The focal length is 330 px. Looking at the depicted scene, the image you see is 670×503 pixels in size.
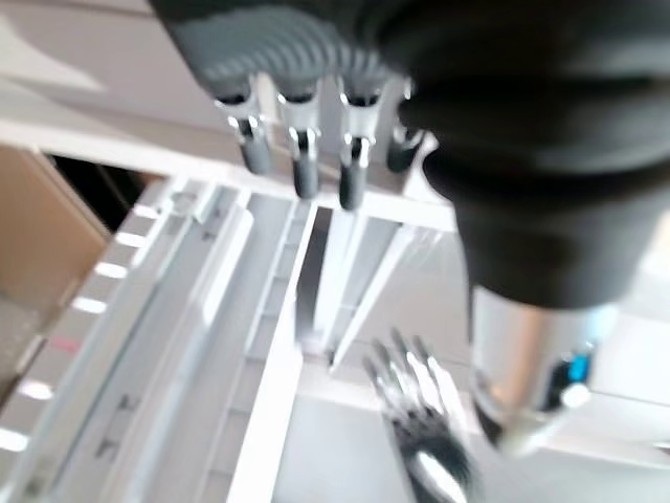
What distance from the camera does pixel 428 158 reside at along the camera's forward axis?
7.4cm

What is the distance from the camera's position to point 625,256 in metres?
0.065

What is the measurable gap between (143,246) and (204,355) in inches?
4.56

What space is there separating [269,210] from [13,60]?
0.640 feet

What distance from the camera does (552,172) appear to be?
0.055 metres

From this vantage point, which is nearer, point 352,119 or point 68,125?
point 352,119

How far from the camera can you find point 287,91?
0.320 feet

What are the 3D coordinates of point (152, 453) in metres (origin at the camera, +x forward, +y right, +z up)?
(0.203, -0.118, -0.113)

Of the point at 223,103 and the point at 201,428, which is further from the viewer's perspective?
the point at 201,428

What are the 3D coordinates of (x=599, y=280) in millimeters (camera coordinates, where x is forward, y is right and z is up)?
(69, 54, -2)

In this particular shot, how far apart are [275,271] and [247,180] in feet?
0.336

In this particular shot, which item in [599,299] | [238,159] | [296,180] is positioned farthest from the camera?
[238,159]

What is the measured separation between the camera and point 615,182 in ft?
0.178

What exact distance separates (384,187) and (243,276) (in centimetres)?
15.6

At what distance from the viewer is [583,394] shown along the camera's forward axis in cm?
12.2

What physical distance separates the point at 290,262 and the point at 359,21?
23.6 cm

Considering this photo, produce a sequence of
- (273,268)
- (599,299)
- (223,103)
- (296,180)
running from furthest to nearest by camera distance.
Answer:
(273,268) → (296,180) → (223,103) → (599,299)

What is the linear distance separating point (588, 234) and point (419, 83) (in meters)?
0.042

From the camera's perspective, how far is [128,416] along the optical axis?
0.216 metres

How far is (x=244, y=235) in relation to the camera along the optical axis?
0.997 feet

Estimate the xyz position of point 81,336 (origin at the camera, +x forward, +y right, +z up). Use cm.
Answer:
(26.1, -20.8, -5.3)

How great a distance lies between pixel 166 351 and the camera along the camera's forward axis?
0.232 metres

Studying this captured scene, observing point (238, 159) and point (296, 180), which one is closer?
point (296, 180)
